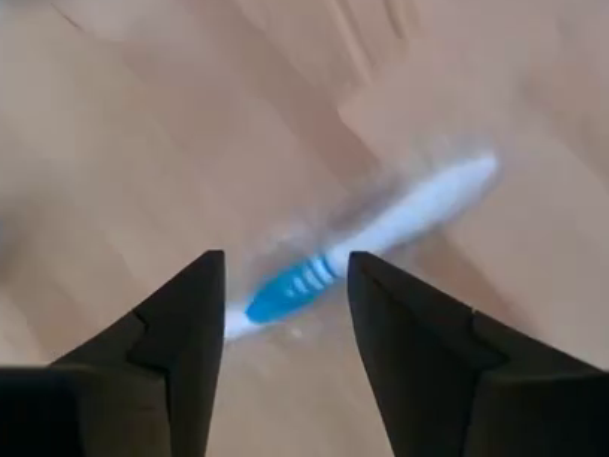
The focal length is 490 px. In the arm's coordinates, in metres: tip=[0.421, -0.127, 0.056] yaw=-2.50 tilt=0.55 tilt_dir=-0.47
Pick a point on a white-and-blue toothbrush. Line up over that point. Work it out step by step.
White-and-blue toothbrush: pixel (445, 194)
Going straight down, the gripper lands at: (318, 273)
Error right in the picture: about 0.041 m
Error up in the picture: about 0.024 m
Picture right, in the arm's axes = (cos(yaw), sin(yaw)) = (cos(-2.50), sin(-2.50)) = (-0.801, -0.598)
Picture up, in the arm's axes = (-sin(yaw), cos(yaw)) = (0.598, -0.801)
Move = error right * picture right + error up * picture up = 0.041 * (-0.801, -0.598) + 0.024 * (0.598, -0.801) = (-0.018, -0.044) m
New position = tip + move = (0.421, -0.127) + (-0.018, -0.044) = (0.403, -0.171) m
Distance to move = sqrt((-0.018)^2 + (-0.044)^2) = 0.048 m
Lined up before the move (within 0.02 m)? 0.048 >= 0.02, so no
